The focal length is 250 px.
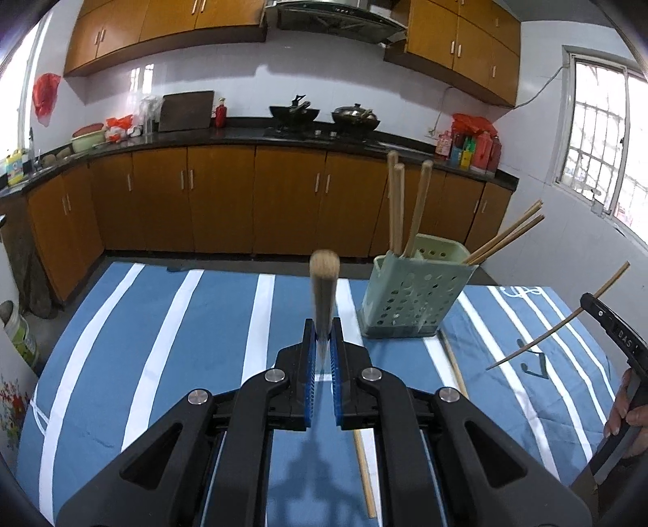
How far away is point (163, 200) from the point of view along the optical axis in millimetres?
1230

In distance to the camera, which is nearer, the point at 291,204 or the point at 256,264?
the point at 291,204

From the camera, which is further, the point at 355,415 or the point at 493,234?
the point at 493,234

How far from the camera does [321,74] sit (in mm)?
1453

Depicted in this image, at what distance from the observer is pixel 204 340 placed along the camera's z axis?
301mm

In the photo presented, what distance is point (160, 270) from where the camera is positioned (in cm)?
39.7

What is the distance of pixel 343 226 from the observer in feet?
5.057

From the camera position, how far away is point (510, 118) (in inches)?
56.81

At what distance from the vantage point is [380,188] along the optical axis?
143.6cm

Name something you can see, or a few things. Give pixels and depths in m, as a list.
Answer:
- green perforated holder [409,300]: 0.319 m
- striped blue cloth [182,324]: 0.315 m

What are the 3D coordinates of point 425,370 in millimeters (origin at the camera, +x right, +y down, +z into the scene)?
(146, 153, 312)

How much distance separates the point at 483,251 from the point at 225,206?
1.350 metres

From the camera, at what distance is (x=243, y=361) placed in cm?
28.9

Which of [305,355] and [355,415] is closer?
[355,415]

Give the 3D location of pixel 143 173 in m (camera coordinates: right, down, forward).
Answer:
(-1.044, -0.518, 1.106)

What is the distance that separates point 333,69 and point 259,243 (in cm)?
138.5

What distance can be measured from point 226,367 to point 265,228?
126.0 cm

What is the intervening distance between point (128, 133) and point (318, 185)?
1557 mm
